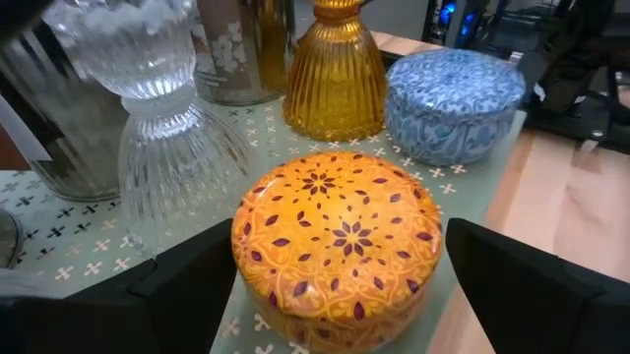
**If the robot picked up the pale green stand at pixel (471, 187), would it need to carry it left or right to reach the orange patterned holder at pixel (336, 241)?**
Left.

**If the pale green stand at pixel (471, 187) were slid to the orange patterned holder at pixel (336, 241), which way would it move in the image, down or up?**
Down.

**Does moving the pale green stand at pixel (471, 187) to where the orange patterned holder at pixel (336, 241) is mean moving it farther from the camera or closer to the camera?**
Closer.

